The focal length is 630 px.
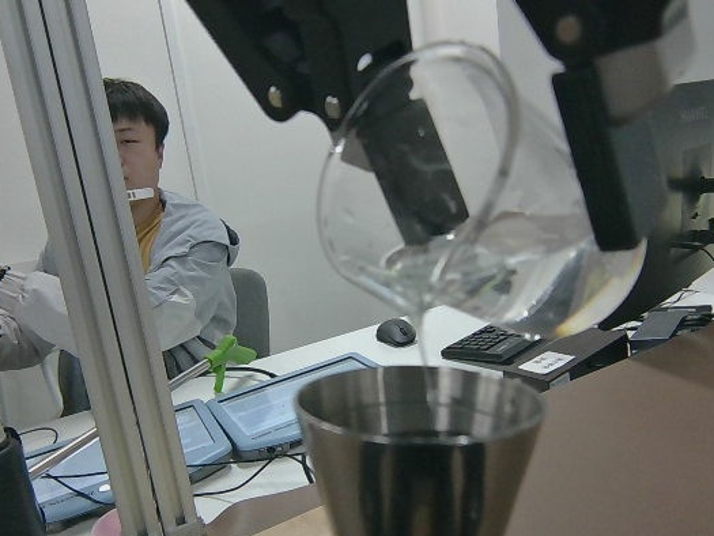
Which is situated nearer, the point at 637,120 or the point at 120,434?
the point at 637,120

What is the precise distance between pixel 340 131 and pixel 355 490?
0.113 metres

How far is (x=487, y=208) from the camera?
0.193 m

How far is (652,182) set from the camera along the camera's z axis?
186mm

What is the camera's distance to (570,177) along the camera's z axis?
0.626 ft

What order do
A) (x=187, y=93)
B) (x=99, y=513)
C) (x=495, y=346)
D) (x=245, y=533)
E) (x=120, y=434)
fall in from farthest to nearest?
(x=187, y=93) > (x=495, y=346) > (x=99, y=513) > (x=245, y=533) > (x=120, y=434)

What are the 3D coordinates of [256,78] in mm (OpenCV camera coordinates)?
(-35, -65, 220)

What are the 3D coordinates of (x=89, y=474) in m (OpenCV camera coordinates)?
(-0.369, 0.284, 0.866)

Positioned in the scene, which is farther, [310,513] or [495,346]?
[495,346]

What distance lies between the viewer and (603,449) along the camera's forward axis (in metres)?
0.627

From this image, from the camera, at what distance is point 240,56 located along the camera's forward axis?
21.6cm

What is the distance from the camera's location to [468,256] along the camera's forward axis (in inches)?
7.91

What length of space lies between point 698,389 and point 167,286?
0.904 metres

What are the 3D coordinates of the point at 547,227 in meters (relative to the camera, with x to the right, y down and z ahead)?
(0.060, -0.013, 0.198)

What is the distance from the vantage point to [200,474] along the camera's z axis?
870mm

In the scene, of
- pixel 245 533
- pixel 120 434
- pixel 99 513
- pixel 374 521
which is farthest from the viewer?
pixel 99 513

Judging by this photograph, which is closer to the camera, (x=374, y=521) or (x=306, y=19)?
(x=374, y=521)

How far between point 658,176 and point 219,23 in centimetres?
14.6

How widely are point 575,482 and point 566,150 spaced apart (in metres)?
0.480

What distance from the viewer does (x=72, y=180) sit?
47.9 centimetres

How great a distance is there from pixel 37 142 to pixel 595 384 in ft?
2.146

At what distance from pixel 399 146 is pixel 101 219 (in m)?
0.360

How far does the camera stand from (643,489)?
554mm
